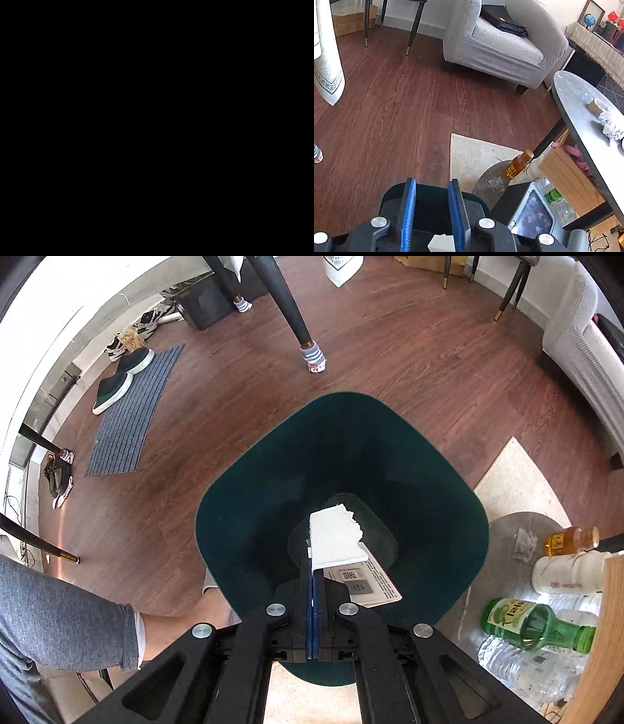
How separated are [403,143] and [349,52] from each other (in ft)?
2.564

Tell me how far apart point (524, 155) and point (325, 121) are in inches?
30.09

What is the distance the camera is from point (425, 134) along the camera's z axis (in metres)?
0.827

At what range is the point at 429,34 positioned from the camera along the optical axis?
1.576 meters

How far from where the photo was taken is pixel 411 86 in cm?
101.5

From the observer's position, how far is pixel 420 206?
1.406 feet

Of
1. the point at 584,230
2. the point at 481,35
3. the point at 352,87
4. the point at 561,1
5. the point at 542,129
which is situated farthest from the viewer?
the point at 561,1

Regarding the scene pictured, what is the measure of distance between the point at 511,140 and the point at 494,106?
0.826ft

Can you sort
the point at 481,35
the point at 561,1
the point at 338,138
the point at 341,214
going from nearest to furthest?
1. the point at 341,214
2. the point at 338,138
3. the point at 481,35
4. the point at 561,1

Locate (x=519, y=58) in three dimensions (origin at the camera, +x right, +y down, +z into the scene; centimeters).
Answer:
(31.1, -39.4, 111.8)

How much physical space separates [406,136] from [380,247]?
2.461 ft

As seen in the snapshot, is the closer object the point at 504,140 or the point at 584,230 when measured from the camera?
the point at 584,230

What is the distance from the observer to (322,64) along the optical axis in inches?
12.42

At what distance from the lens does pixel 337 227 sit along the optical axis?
0.438m

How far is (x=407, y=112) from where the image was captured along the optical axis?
87.4 centimetres

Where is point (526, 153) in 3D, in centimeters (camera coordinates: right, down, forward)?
(18.2, 8.4, 60.4)

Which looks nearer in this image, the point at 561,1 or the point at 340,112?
the point at 340,112

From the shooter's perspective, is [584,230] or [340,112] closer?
[584,230]

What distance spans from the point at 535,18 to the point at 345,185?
1.487 metres

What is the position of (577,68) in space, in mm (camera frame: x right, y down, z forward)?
(985, -503, 1538)

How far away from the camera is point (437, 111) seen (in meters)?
0.958

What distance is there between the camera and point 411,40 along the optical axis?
1.168m

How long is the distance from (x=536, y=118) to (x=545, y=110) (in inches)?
8.85
